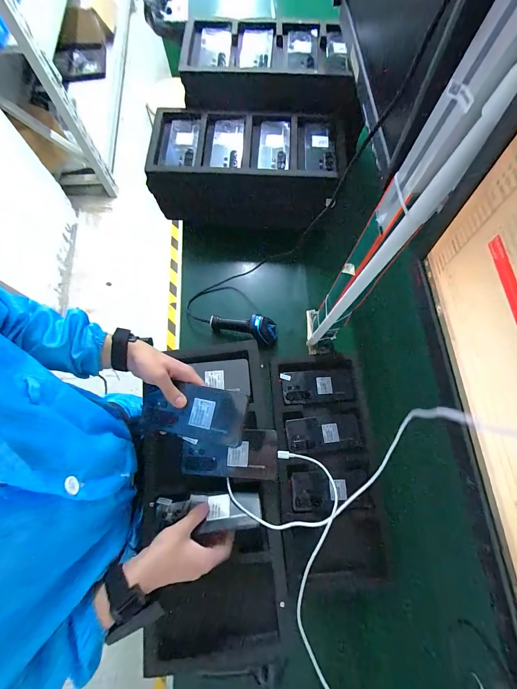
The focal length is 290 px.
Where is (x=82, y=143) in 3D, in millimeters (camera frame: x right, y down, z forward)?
(-895, -1018, 1460)

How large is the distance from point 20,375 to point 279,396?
0.51m

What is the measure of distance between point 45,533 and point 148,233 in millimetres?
1732

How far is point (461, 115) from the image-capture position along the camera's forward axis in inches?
8.96

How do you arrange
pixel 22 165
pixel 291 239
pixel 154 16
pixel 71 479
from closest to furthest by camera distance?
pixel 71 479 < pixel 291 239 < pixel 22 165 < pixel 154 16

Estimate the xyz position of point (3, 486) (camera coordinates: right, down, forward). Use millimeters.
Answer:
(-215, 120, 242)

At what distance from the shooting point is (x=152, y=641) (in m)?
0.41

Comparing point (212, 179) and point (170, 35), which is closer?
point (212, 179)

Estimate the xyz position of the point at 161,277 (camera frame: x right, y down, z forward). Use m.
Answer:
(-0.557, -0.386, 1.654)

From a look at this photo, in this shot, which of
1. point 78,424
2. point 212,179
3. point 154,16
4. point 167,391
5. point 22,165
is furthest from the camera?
point 154,16

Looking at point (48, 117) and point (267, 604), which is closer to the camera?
point (267, 604)

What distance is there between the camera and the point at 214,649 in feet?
1.38

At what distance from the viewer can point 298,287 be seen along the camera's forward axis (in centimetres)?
85.4

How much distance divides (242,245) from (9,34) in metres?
1.16

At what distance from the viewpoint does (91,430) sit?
37.8cm

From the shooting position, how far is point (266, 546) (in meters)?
0.47

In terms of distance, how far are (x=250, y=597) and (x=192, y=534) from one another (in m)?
0.14

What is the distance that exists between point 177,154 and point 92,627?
893 millimetres

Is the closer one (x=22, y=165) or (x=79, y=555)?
(x=79, y=555)

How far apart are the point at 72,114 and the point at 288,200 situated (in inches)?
49.24

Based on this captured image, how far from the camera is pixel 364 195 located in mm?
706

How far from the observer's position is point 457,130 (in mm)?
235

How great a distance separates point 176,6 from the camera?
5.156ft
